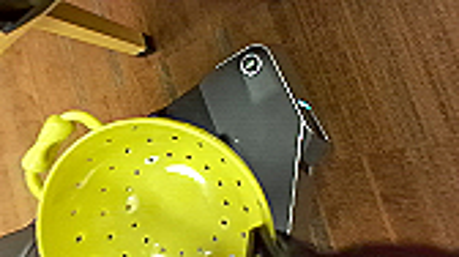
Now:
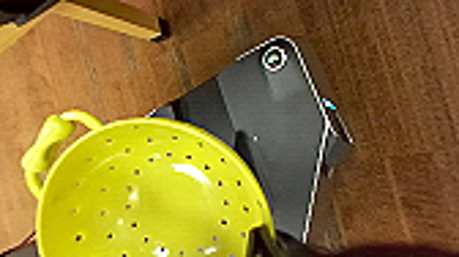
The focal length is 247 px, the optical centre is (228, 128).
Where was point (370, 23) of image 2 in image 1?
[339, 31]
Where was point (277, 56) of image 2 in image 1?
[253, 62]
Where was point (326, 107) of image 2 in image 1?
[301, 108]
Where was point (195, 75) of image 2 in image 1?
[180, 86]
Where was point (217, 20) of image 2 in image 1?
[199, 34]
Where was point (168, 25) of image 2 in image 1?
[153, 41]
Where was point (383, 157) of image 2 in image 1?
[361, 155]
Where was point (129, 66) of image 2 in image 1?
[116, 82]
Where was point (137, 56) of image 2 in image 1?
[124, 71]
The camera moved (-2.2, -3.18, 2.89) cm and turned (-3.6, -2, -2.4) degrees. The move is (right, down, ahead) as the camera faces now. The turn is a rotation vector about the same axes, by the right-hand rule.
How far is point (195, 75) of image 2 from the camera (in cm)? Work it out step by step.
Match in image 1: (180, 86)
Lens distortion: small
With the camera's turn undone = (180, 86) rotated by (3.6, 2, 2.4) degrees = (190, 68)
Disparity in y = 68 - 75 = -7 px, too small to triangulate
Depth by eye ≈ 103.9 cm
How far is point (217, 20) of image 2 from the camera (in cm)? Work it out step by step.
Match in image 1: (199, 34)
Lens distortion: small
With the camera's turn undone = (199, 34) rotated by (3.6, 2, 2.4) degrees = (211, 15)
Disparity in x = 211 - 217 = -6 px, too small to triangulate
Depth by eye ≈ 96.0 cm
